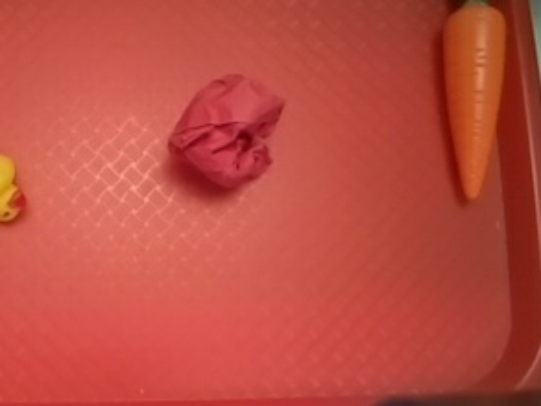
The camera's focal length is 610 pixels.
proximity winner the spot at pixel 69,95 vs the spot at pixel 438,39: The spot at pixel 69,95
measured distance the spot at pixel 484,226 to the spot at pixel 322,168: 9.3 cm
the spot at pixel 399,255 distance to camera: 34.1 cm
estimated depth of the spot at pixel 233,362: 30.9 cm
